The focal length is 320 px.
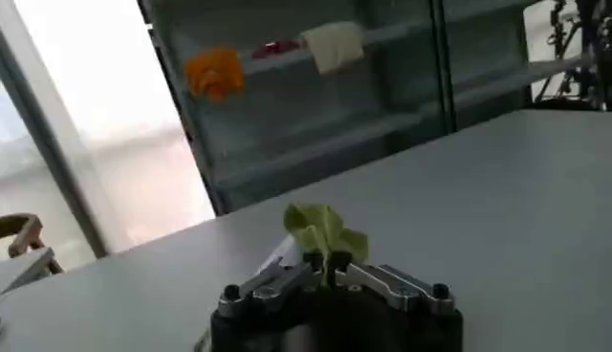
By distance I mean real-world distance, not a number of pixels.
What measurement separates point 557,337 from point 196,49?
1514mm

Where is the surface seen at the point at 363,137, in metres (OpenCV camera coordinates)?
(0.228, -0.171, 1.266)

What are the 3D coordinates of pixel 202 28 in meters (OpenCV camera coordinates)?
(-0.461, -0.667, 1.380)

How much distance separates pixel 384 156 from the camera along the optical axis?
172.0 centimetres

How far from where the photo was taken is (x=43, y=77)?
1.432 m

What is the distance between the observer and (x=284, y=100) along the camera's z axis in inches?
59.90

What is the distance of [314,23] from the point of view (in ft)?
4.963

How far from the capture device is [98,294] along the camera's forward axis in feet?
1.537

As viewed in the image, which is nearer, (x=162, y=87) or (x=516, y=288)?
(x=516, y=288)

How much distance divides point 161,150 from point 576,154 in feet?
5.373

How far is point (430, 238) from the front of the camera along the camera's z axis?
1.267 feet

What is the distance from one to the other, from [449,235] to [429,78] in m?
1.076

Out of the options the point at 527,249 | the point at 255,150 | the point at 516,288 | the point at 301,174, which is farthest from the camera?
the point at 301,174

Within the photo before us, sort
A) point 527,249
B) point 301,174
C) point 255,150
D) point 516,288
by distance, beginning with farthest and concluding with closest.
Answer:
point 301,174 → point 255,150 → point 527,249 → point 516,288

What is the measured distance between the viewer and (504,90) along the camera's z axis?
1489mm

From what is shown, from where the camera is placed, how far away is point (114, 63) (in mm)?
1481

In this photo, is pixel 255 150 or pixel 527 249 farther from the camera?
pixel 255 150

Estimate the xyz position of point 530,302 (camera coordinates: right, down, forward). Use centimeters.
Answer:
(18.9, 10.4, 26.5)

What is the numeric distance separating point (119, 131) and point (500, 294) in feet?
5.657

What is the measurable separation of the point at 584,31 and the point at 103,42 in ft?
8.368

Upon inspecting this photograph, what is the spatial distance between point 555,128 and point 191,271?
2.379 ft

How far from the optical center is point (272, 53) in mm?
1167

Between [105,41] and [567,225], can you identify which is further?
[105,41]
